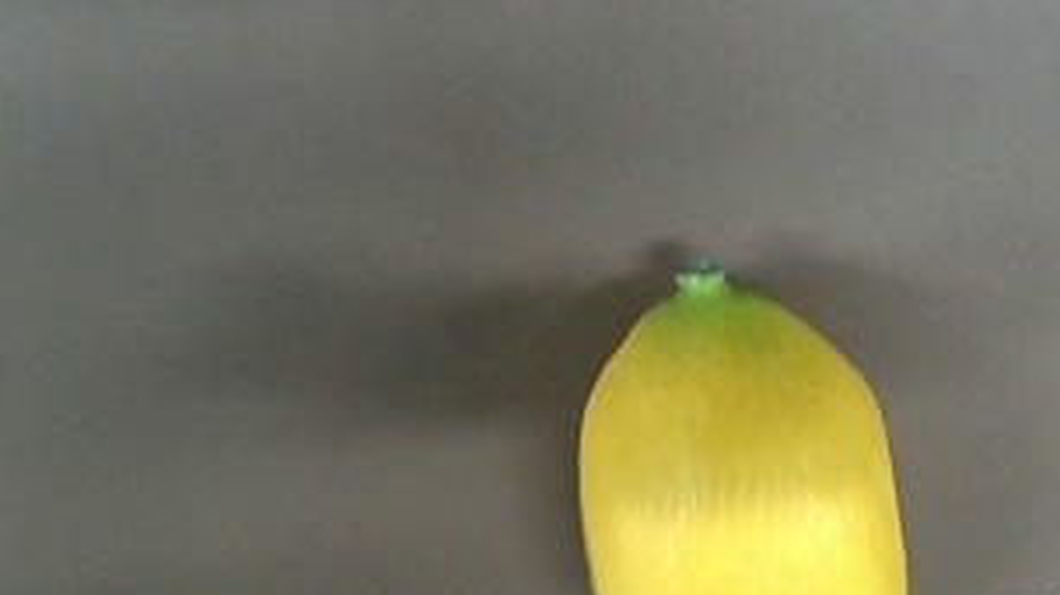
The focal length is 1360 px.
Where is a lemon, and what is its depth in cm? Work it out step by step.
Position in the image: (739, 509)
Edges: (583, 530), (898, 481)
Apparent size = sqrt((898 - 583)^2 + (530 - 481)^2) = 319 px
Physical size ≈ 5.7 cm
Depth = focal length * physical size / apparent size = 1360 * 5.7 / 319 = 24.3 cm
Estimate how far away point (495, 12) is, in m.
0.27
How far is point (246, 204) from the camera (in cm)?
28.0
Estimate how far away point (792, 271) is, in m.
0.28
